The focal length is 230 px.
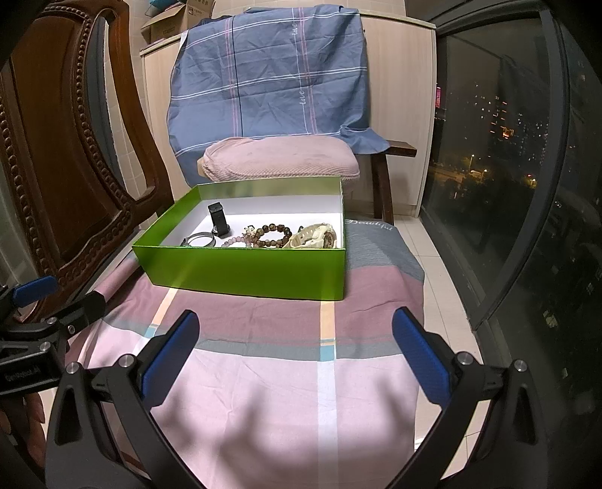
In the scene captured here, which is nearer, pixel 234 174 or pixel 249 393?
pixel 249 393

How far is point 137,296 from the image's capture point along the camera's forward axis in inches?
10.79

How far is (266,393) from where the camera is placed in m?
0.173

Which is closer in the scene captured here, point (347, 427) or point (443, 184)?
point (347, 427)

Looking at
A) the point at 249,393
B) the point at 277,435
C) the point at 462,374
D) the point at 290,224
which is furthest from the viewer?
the point at 290,224

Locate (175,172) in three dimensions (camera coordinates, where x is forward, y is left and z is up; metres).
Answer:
(1.230, 0.746, 0.447)

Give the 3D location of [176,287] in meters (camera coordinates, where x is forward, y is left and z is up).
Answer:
(0.285, 0.166, -0.058)

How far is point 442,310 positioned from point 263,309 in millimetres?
762

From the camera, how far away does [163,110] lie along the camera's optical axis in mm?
1004

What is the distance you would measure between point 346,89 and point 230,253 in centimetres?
96.0

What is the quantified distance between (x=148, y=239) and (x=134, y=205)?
0.083m

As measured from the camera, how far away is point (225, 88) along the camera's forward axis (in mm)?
861

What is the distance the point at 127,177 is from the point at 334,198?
126.2cm

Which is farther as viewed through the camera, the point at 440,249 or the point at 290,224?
the point at 440,249

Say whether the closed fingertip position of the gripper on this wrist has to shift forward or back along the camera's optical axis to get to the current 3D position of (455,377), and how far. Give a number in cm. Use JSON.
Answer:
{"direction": "back", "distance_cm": 7.5}

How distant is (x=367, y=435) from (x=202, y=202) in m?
0.456

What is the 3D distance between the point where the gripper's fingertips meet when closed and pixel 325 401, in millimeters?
106

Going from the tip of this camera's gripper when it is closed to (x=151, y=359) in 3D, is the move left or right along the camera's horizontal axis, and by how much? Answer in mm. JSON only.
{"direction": "left", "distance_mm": 54}

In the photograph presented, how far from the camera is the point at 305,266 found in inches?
8.97

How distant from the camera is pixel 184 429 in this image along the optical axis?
13.8 centimetres

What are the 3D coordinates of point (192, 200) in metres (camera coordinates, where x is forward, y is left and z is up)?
(0.404, 0.199, 0.084)

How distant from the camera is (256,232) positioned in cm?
37.2

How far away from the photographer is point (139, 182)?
1.085 meters

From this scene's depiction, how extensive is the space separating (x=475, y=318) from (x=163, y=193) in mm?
979

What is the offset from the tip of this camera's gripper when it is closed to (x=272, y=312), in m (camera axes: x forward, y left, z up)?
(0.120, 0.028, -0.038)

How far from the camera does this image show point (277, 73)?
0.831 m

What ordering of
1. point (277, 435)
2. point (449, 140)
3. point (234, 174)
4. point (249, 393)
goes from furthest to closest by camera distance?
point (449, 140) > point (234, 174) > point (249, 393) > point (277, 435)
